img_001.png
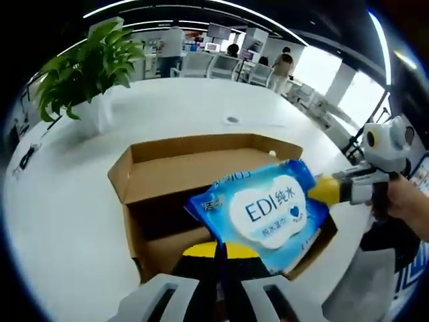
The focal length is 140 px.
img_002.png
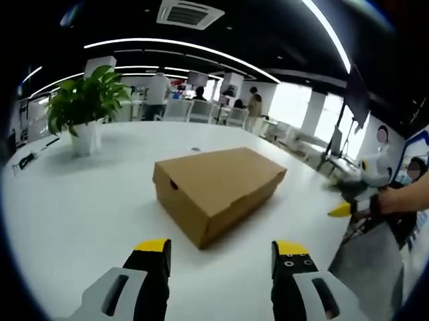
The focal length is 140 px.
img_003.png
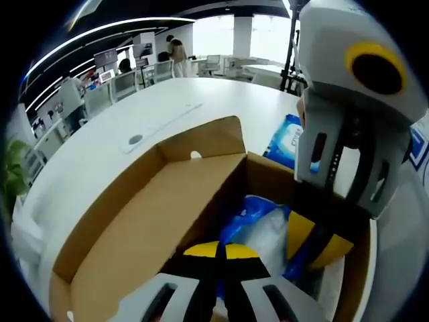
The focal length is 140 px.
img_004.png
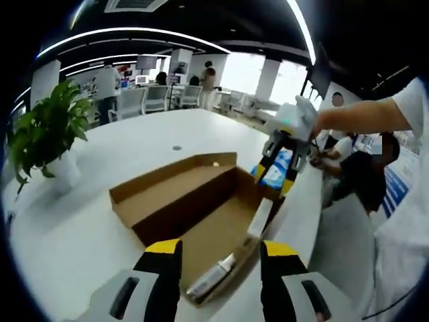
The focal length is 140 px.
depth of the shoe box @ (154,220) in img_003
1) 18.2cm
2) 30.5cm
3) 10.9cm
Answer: 3
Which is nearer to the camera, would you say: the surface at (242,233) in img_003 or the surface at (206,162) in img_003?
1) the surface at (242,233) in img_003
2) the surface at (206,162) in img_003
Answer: 1
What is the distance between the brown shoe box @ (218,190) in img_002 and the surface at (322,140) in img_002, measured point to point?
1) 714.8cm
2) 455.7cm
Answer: 2
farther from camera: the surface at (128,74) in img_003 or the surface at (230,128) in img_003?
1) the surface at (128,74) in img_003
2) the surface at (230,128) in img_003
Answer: 1
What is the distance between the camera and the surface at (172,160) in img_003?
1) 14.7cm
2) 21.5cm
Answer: 2
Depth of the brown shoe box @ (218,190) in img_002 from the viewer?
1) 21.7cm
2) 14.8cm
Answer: 1
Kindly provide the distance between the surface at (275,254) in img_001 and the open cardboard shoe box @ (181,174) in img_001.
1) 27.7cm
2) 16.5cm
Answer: 2
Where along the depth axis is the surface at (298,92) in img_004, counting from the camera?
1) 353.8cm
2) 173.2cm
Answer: 1
